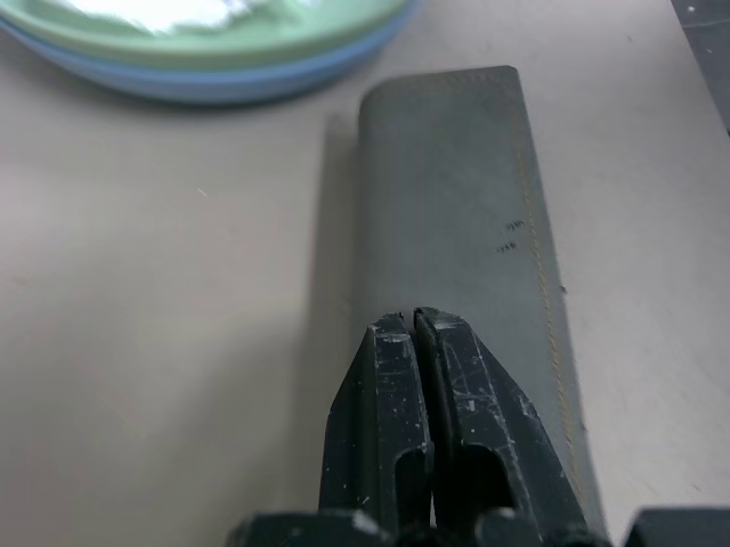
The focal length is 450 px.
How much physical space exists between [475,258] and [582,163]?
92 mm

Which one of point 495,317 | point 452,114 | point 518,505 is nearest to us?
point 518,505

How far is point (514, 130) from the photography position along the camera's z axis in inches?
5.37

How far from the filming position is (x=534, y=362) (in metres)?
0.10

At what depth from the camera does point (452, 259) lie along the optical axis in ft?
0.38

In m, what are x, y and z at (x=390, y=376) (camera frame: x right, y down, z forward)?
(0.004, 0.016, 0.070)

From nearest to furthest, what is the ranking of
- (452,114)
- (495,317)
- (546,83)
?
1. (495,317)
2. (452,114)
3. (546,83)

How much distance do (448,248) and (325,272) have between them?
4.5 cm

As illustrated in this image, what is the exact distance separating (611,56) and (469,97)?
113mm

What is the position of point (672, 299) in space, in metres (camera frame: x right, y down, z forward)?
(0.102, 0.008, 0.148)

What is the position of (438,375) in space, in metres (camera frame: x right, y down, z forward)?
(0.012, 0.016, 0.072)

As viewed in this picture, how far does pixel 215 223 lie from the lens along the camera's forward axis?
0.15 meters

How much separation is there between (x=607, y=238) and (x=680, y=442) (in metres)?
0.07

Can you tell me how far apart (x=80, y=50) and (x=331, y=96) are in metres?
0.09

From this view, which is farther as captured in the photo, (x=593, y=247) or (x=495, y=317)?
(x=593, y=247)

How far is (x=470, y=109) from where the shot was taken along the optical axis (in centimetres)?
14.1

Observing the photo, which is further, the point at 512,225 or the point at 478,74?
the point at 478,74

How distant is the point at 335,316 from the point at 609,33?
199 mm

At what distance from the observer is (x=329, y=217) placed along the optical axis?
15.6 centimetres

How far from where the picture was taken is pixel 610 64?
20.5 cm

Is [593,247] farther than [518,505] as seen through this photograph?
Yes

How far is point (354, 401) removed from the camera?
6.9cm

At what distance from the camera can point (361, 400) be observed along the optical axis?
0.07 m
